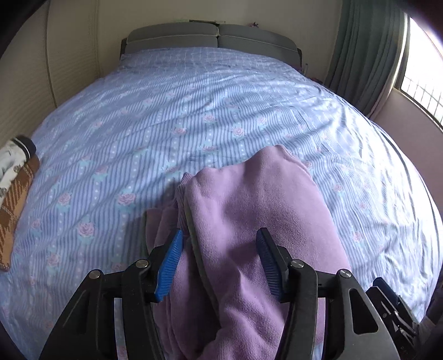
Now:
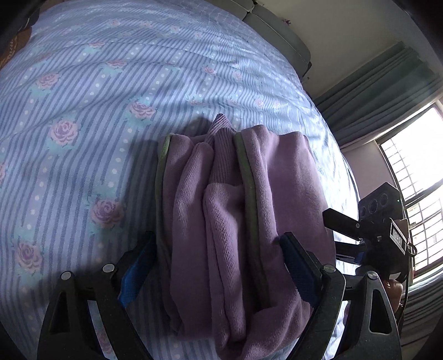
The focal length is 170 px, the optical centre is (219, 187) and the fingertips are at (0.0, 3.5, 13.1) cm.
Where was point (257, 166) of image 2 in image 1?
[196, 212]
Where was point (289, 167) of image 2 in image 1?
[251, 194]
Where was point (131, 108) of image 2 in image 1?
[119, 200]
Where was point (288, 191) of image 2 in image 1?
[251, 221]
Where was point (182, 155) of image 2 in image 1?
[155, 223]
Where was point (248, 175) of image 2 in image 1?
[190, 224]
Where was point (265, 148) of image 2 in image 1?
[209, 190]
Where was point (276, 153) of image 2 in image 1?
[240, 183]
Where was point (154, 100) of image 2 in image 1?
[135, 185]
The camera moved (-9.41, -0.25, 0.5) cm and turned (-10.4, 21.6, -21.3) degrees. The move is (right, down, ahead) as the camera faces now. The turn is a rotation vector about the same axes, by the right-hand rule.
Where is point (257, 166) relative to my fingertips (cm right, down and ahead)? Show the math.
Same point in image 1: (196, 212)
Lens distortion: small
Corrected for the turn = (196, 212) rotated by (10.4, -21.6, 21.3) degrees = (122, 158)
Disparity in x = 122 − 257 = -135 px
Pixels from centre = 122 − 219 = -97 px
Depth = (focal length × move right − pixels from centre × move ahead) ÷ disparity = (170 × (-9.41) − (-97) × 0.5) ÷ (-135) = (-1599.7 − (-48.5)) ÷ (-135) = -1551.2 ÷ (-135) = 11.5 cm
Right of the camera ≈ 2.7 cm
Down from the camera ≈ -1.5 cm
Offset = (right, down, depth) − fingertips = (2.7, -1.5, 11.5) − (0.0, 3.5, 13.1) = (2.7, -5.0, -1.6) cm
Between the fingers? no
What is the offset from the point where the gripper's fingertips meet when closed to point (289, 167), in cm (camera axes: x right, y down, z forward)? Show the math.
Same point in image 1: (251, 194)
Lens distortion: small
Corrected for the turn = (251, 194) rotated by (10.4, -21.6, 21.3) degrees = (188, 163)
Disparity in x = 188 − 289 = -101 px
Pixels from centre = 188 − 219 = -31 px
Depth = (focal length × move right − pixels from centre × move ahead) ÷ disparity = (170 × (-9.41) − (-31) × 0.5) ÷ (-101) = (-1599.7 − (-15.5)) ÷ (-101) = -1584.2 ÷ (-101) = 15.7 cm
Right of the camera ≈ 6.9 cm
Down from the camera ≈ -2.0 cm
Offset = (right, down, depth) − fingertips = (6.9, -2.0, 15.7) − (0.0, 3.5, 13.1) = (6.9, -5.5, 2.6) cm
Between the fingers? no
